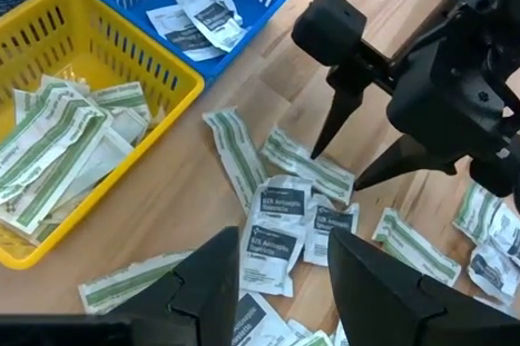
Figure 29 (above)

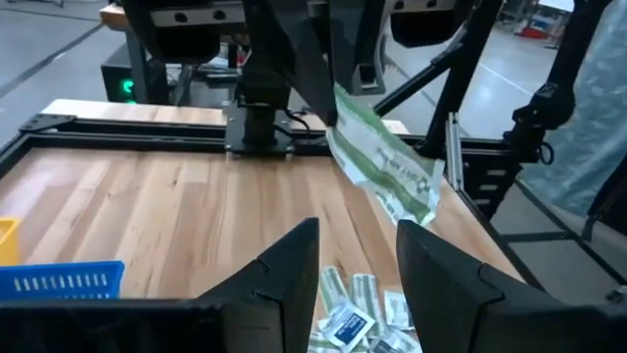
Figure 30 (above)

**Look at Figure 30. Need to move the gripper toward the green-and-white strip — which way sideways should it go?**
right

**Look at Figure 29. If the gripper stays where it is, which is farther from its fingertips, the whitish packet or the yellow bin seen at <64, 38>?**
yellow bin

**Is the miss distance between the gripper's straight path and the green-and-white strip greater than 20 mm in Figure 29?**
Yes.

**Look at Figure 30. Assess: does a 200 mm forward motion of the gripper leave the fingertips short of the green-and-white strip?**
Yes.

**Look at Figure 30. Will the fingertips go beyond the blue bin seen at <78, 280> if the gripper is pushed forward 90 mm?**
No.

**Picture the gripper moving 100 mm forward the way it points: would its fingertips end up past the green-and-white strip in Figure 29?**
No.

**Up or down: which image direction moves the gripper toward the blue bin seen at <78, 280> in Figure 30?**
down

